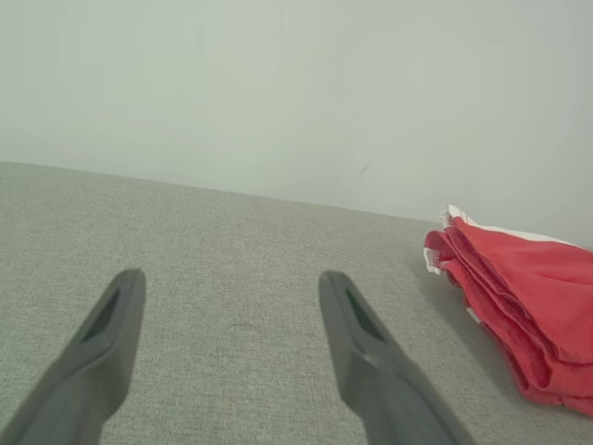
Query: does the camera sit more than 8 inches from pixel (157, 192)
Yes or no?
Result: yes
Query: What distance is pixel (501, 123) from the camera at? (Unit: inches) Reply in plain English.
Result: Somewhere near 28.0 inches.
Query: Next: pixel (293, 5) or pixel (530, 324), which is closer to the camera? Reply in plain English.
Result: Going with pixel (530, 324).
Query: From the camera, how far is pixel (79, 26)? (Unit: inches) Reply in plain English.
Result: Roughly 21.4 inches.
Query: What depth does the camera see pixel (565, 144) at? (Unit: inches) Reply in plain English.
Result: Roughly 29.3 inches.
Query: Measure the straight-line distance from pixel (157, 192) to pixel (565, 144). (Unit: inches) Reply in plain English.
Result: 25.0 inches
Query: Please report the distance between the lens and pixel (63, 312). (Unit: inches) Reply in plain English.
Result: Estimated at 9.5 inches.
